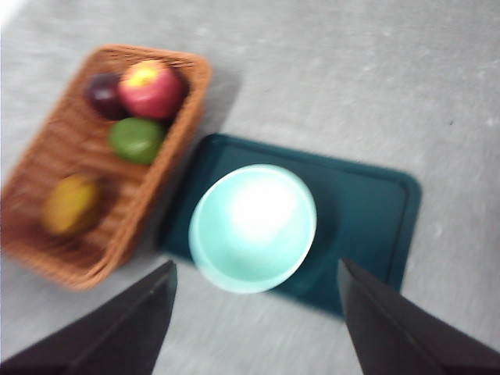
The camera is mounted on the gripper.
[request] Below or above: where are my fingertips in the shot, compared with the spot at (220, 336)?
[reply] Above.
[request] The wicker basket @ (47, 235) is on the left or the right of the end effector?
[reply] Left.
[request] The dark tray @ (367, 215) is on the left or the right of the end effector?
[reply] Right.
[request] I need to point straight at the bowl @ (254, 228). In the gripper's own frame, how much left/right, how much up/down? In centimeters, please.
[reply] 0.3 centimeters left, 11.1 centimeters down.
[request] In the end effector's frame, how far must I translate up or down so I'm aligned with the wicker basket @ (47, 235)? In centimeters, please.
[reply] 14.2 centimeters down.
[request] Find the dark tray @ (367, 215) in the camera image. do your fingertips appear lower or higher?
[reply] Lower.
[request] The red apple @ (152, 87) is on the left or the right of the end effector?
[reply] Left.
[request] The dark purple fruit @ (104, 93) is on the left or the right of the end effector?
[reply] Left.
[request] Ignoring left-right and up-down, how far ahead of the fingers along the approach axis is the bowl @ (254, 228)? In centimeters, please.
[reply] 24.0 centimeters.
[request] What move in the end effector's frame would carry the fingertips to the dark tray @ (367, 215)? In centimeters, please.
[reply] 11.6 centimeters right, 9.0 centimeters down, 23.0 centimeters forward.
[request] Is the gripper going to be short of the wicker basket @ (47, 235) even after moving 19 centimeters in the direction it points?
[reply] Yep.
